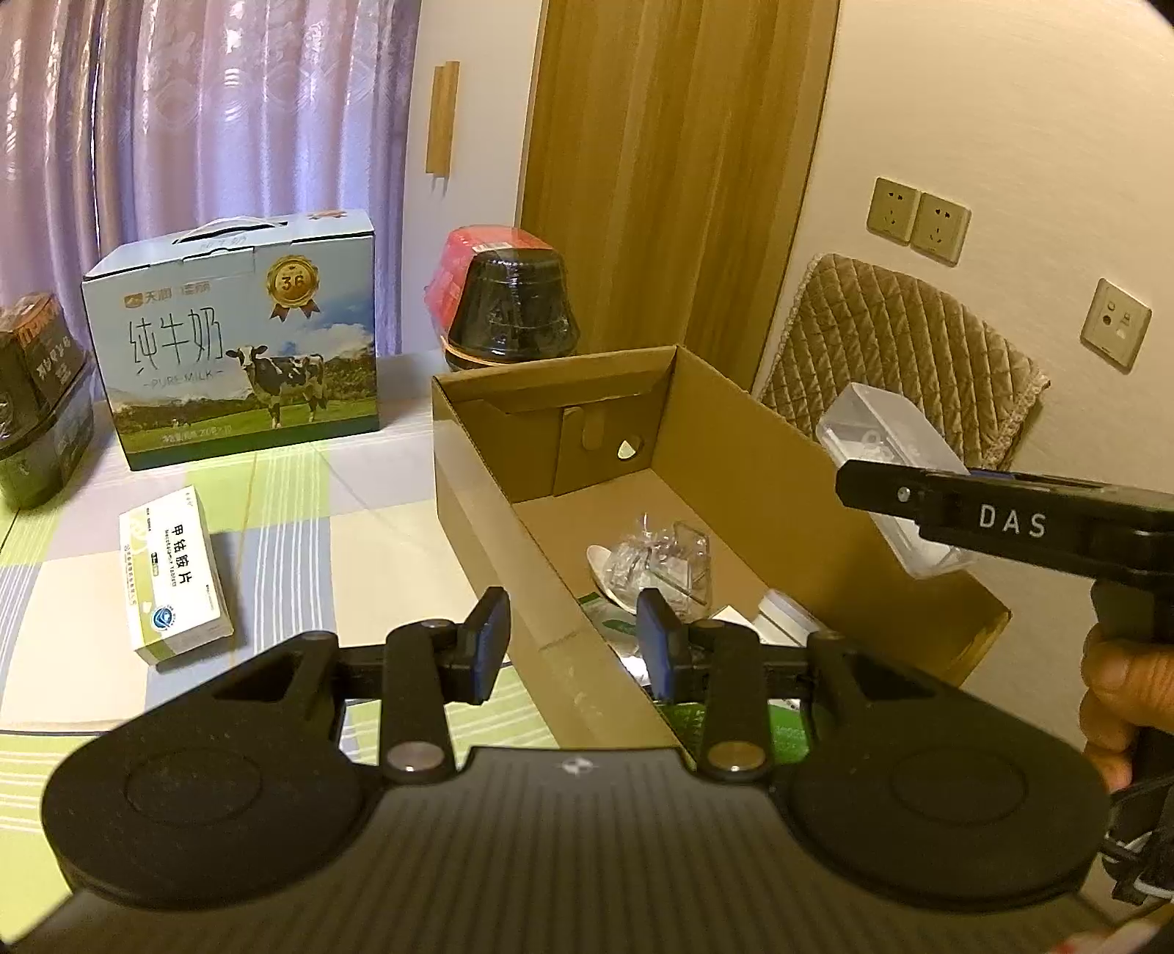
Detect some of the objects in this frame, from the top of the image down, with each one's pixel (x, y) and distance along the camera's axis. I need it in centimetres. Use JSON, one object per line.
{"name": "wall power outlet", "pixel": [893, 208], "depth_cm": 65.4}
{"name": "wall power outlet", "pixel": [940, 228], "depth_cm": 59.6}
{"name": "quilted beige chair", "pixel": [850, 320], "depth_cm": 72.0}
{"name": "blue milk carton box", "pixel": [237, 335], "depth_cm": 39.5}
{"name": "brown cardboard box", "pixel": [538, 464], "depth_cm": 44.3}
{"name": "crumpled clear plastic packaging", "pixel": [674, 561], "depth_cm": 39.8}

